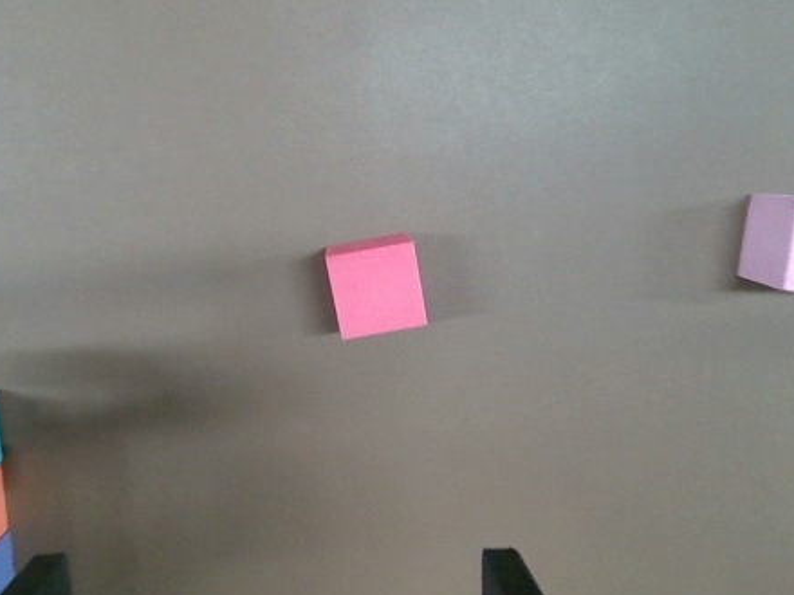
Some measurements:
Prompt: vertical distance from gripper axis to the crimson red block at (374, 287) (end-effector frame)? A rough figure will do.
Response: Up by 4 centimeters

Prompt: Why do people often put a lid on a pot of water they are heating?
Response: A lid keeps the heat in, so the water boils sooner.

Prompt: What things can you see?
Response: I can see a pink block, a light purple block at the right edge, parts of blue, orange and teal objects at the left edge, and two dark gripper tips at the bottom.

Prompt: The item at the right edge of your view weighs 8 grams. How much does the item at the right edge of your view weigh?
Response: 8 grams

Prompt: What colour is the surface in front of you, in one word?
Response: Grey

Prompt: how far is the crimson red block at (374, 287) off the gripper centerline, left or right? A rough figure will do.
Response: Right by 5 centimeters

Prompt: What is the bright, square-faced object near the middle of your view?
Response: It is a pink cube-shaped block.

